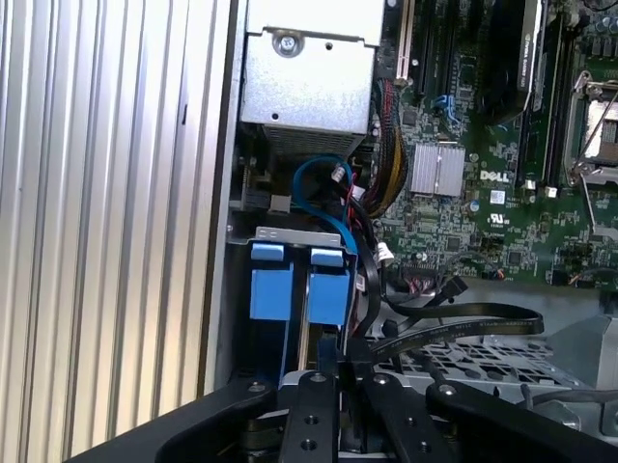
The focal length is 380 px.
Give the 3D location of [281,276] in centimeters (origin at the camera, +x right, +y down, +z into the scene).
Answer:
(-1.5, 2.1, 19.8)

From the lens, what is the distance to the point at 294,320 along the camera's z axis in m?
0.23

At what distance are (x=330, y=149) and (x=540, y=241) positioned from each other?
23.0 centimetres

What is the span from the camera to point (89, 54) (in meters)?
0.34

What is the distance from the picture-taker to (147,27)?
1.118ft

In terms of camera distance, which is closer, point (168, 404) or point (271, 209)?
point (271, 209)

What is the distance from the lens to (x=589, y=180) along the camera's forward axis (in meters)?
0.33

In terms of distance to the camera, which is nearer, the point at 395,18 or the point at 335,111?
the point at 335,111

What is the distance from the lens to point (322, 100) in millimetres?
185

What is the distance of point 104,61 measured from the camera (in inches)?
13.38

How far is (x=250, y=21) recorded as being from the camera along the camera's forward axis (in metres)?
0.18

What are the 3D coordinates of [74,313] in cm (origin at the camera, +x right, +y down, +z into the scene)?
(-21.7, 7.2, 34.9)

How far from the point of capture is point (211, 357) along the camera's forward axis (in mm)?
187

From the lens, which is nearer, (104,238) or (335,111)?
(335,111)

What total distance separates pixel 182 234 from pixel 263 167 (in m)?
0.16

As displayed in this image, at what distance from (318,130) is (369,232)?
9.5 centimetres

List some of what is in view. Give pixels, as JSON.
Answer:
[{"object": "black wire", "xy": [454, 327]}]

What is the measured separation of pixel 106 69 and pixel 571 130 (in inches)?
16.49
